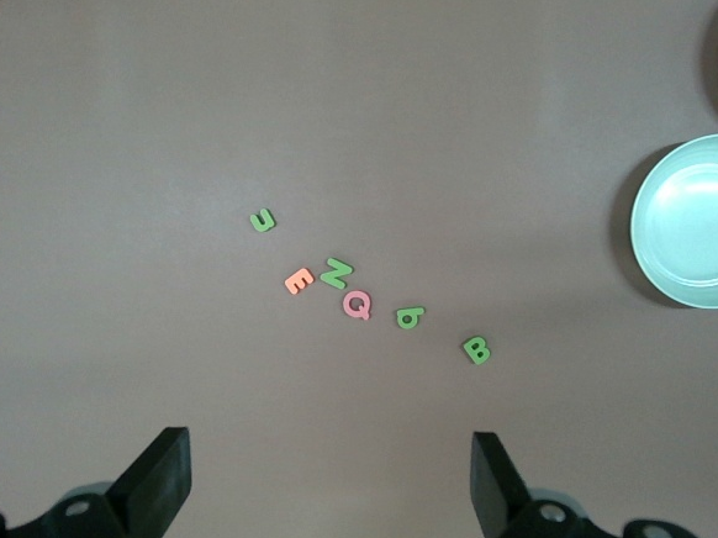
Q: Next, the distance between the spot at pixel 3,471 and the spot at pixel 128,135. I need it in cm. Return JSON.
A: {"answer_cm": 47.3}
Q: Please tell me the depth of the spot at pixel 200,281 as seen from the camera. I need it in cm. Return JSON.
A: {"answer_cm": 59.2}
Q: For this image, determine the depth of the spot at pixel 453,374. I need it in cm. Return JSON.
A: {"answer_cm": 59.0}
